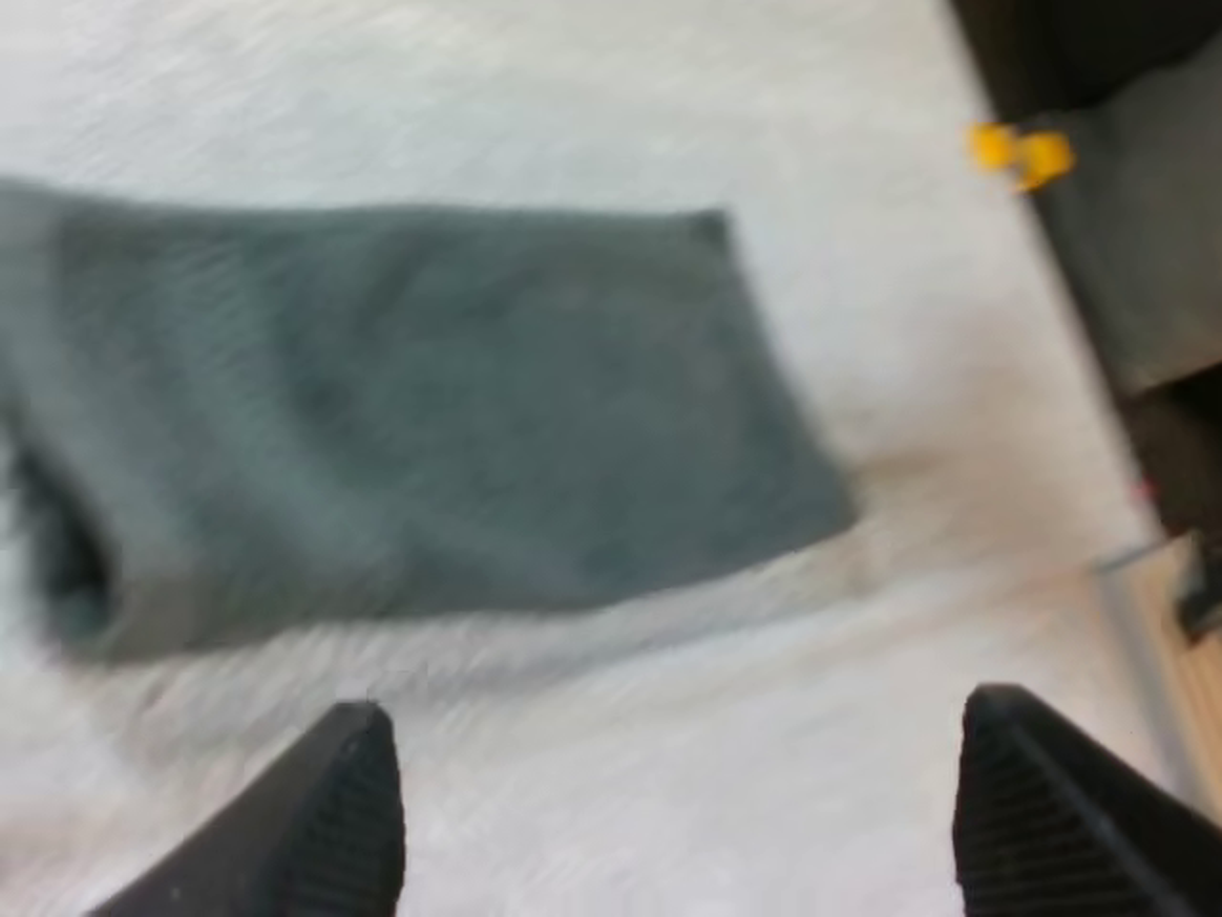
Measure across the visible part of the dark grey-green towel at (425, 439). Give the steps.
Actual span ≈ 13.5 cm
Opposite edges: (400, 206), (445, 611)
Apparent span = √((445 − 400)² + (611 − 206)²) = 407 px
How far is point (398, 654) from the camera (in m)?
0.330
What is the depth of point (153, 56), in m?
0.340
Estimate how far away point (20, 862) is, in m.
0.255
